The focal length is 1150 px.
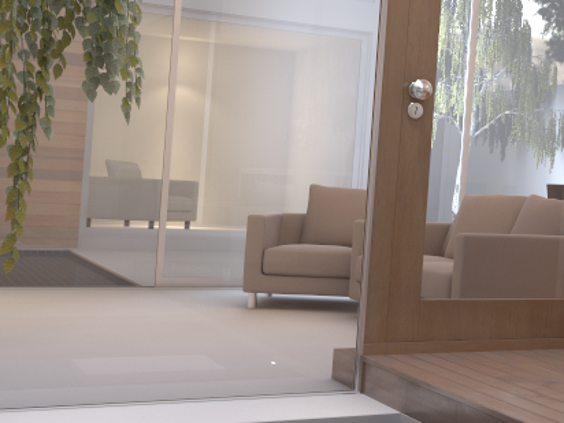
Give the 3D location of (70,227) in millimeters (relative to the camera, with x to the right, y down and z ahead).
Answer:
(-618, 51, 4039)

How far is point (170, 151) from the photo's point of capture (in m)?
4.11

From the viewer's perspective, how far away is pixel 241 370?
13.8ft

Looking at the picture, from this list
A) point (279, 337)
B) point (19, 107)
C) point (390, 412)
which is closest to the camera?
point (19, 107)

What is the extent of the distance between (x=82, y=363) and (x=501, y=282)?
4.82 feet

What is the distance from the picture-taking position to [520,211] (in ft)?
14.6

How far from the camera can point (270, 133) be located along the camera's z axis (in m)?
4.19

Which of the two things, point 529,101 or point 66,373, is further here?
point 529,101

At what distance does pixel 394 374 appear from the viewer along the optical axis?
399 centimetres

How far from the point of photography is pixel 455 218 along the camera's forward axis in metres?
4.38

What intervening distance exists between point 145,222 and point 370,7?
1.05m

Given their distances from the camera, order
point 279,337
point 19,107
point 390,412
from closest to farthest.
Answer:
1. point 19,107
2. point 390,412
3. point 279,337

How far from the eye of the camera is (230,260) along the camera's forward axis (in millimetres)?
4170

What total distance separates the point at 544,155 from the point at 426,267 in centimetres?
64

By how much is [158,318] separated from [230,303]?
0.23 meters

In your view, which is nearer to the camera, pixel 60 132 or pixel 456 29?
pixel 60 132

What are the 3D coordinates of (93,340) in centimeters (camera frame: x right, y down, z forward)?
(-55, 41, 407)

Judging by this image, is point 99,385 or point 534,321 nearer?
point 99,385

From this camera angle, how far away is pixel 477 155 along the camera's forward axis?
440 cm

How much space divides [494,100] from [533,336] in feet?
3.08

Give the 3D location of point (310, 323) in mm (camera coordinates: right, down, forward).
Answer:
(111, 396, 4253)

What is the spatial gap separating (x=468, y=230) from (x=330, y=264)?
0.54 metres

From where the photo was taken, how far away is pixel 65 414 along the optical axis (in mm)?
3967
